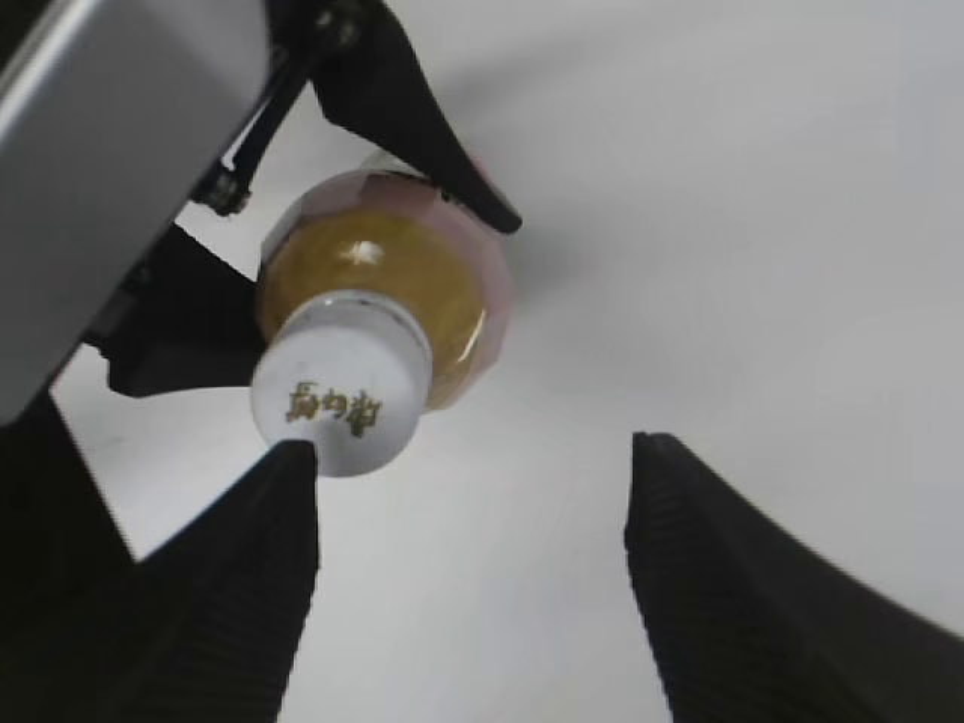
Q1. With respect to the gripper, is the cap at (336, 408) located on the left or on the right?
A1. left

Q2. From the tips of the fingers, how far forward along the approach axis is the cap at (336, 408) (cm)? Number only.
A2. 1.0

